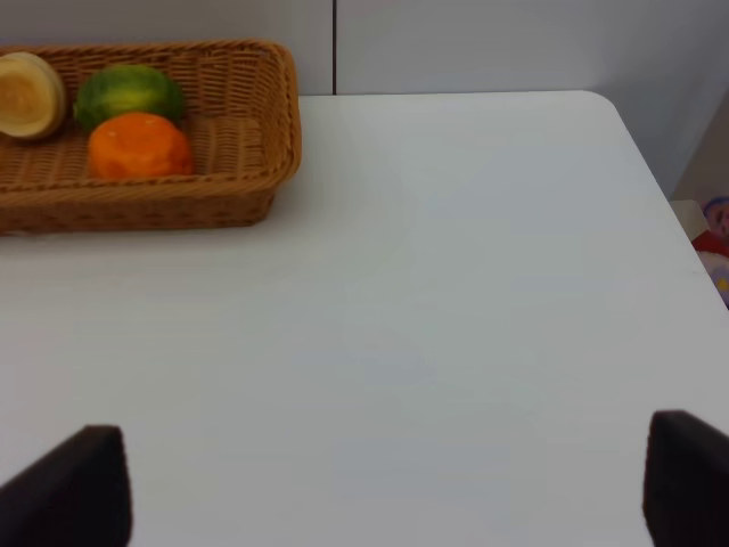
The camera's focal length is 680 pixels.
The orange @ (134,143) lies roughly 43.9 centimetres from the fingertips.
